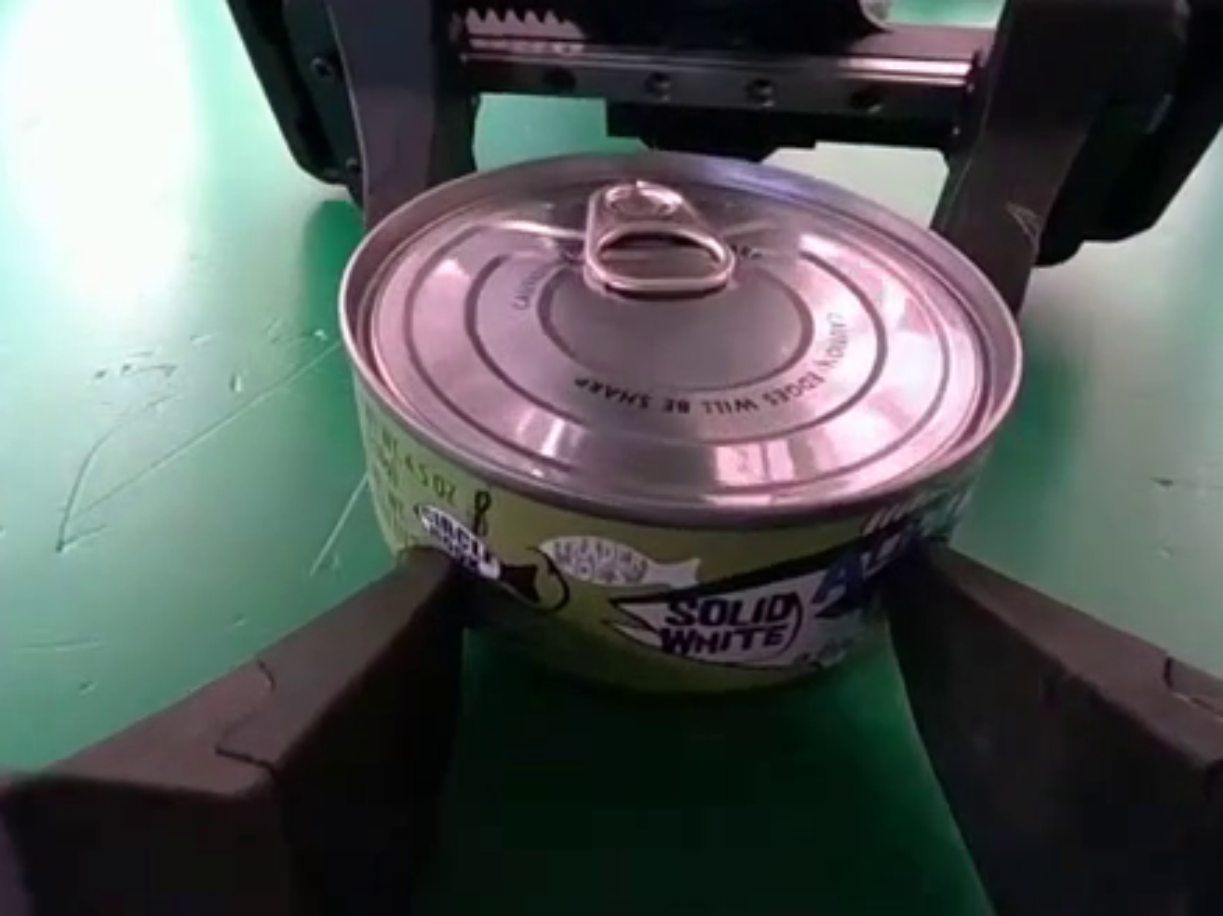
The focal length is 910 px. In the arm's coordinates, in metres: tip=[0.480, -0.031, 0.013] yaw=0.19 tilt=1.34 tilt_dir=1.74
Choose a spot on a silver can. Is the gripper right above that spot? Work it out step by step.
Silver can: pixel (688, 356)
Where the gripper would land: (683, 579)
Gap right in the image ≈ -0.002 m
Gap up in the image ≈ 0.009 m
Image right, in the arm's axes = (cos(yaw), sin(yaw)) = (cos(0.19), sin(0.19)) = (0.982, 0.189)
Image up, in the arm's axes = (-sin(yaw), cos(yaw)) = (-0.189, 0.982)
Move = gap right × image right + gap up × image up = -0.002 × (0.982, 0.189) + 0.009 × (-0.189, 0.982) = (-0.004, 0.008) m
Goal = tip + move = (0.480, -0.031) + (-0.004, 0.008) = (0.476, -0.023) m
Distance to move = √((-0.004)² + 0.008²) = 0.009 m
Lined up (within 0.02 m)? 0.009 < 0.02, so yes
